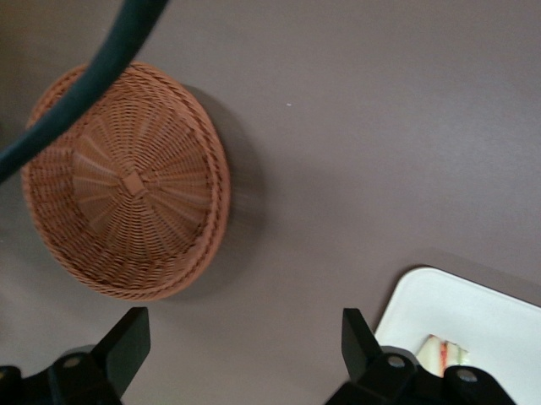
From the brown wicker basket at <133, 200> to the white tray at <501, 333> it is 47 cm.
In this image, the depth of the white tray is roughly 36 cm.
